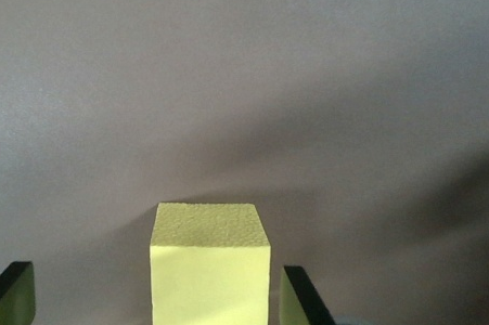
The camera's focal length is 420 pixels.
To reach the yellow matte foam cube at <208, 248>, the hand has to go right.
